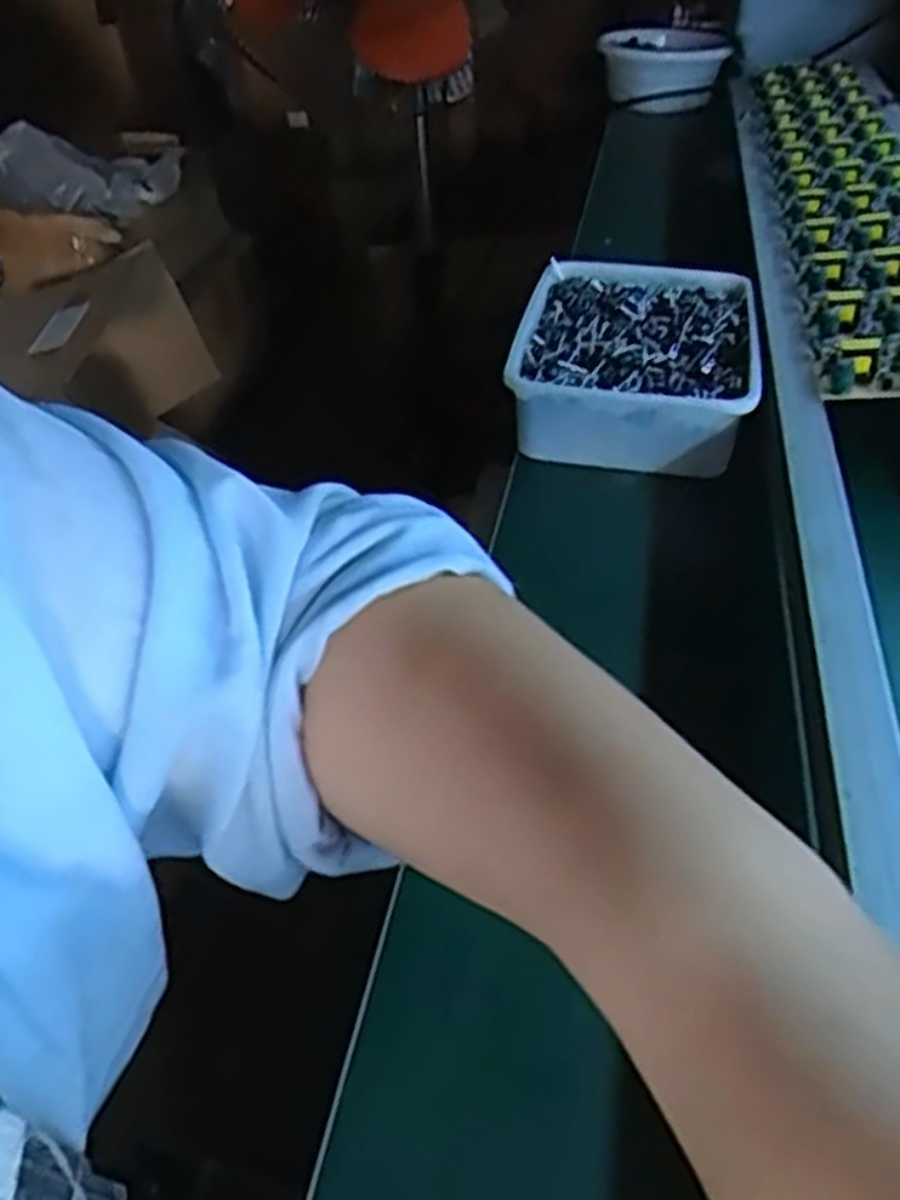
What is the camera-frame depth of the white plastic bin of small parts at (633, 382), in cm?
61.3
